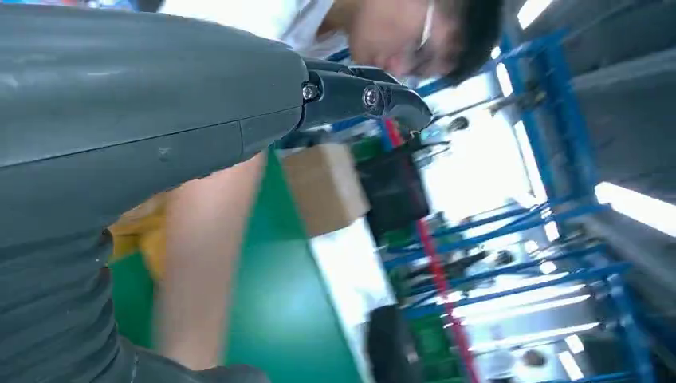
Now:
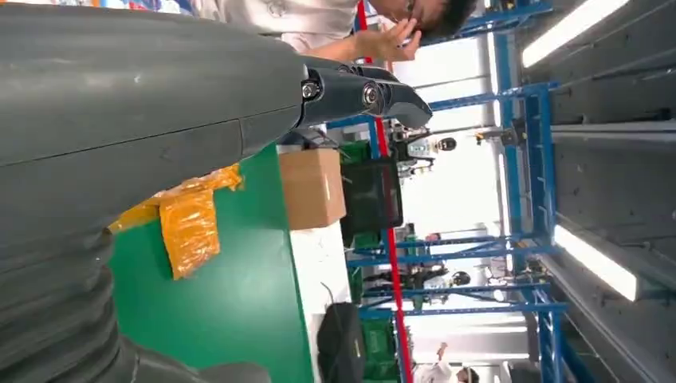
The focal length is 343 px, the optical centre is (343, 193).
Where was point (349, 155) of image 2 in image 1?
[361, 154]
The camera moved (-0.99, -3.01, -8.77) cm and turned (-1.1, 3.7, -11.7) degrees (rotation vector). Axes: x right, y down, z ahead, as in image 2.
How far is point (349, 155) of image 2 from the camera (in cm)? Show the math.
In image 1: (361, 154)
Lens distortion: small
Corrected for the turn = (361, 154) rotated by (1.1, -3.7, 11.7) degrees = (347, 150)
Disparity in y = 150 - 155 = -5 px, too small to triangulate
Depth ≈ 236.1 cm
